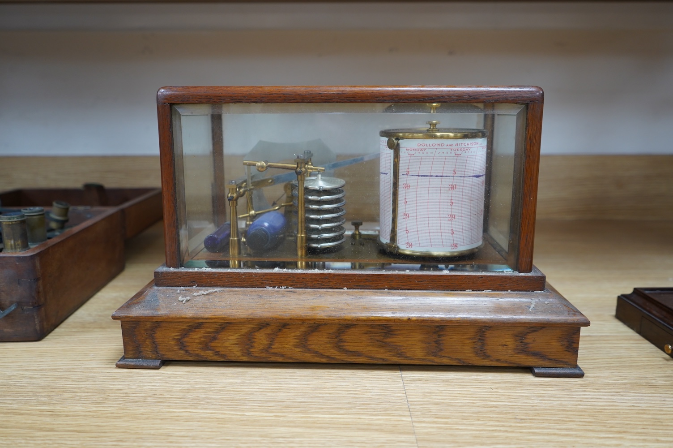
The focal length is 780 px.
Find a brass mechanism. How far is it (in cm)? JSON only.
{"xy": [301, 174], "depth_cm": 66.2}
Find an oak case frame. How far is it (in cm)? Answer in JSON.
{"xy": [364, 97], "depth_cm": 62.1}
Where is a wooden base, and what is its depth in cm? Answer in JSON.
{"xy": [355, 327], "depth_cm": 60.7}
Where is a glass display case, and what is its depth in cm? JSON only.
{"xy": [347, 194], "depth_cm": 67.8}
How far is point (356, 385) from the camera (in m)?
0.593
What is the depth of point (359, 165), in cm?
67.7
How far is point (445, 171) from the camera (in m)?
0.638
